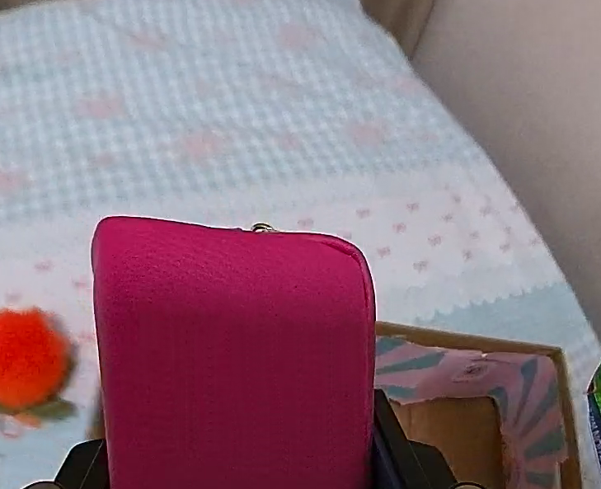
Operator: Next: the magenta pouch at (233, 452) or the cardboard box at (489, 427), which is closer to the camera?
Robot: The magenta pouch
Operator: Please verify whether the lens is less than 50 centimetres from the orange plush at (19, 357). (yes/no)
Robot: Yes
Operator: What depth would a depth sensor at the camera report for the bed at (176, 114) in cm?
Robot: 51.1 centimetres
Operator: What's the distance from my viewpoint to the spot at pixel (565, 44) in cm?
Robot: 60.3 centimetres
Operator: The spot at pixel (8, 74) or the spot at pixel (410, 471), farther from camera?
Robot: The spot at pixel (8, 74)
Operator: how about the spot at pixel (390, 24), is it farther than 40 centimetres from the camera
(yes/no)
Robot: Yes
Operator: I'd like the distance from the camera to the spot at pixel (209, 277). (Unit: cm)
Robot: 8.2 centimetres
